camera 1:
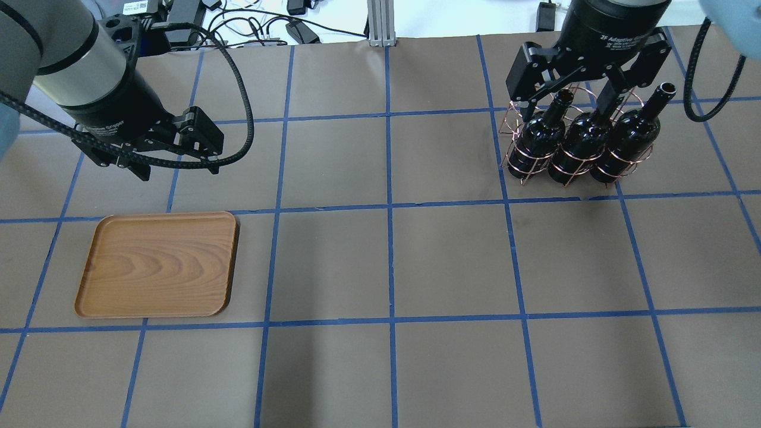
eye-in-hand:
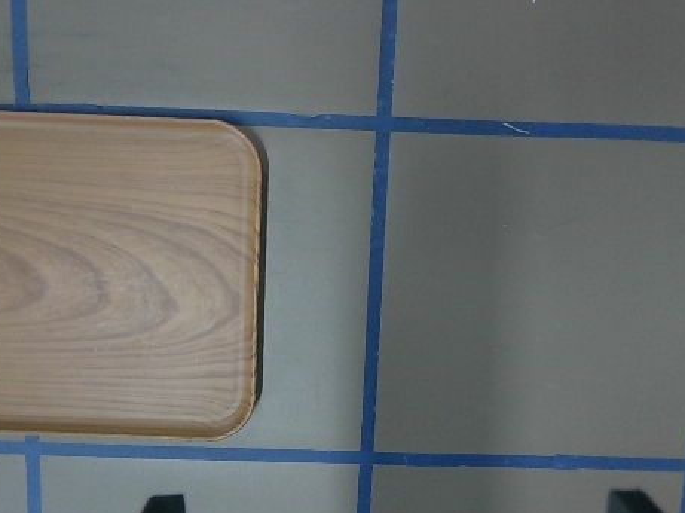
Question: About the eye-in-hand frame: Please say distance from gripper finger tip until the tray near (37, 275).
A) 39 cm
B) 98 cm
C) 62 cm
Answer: A

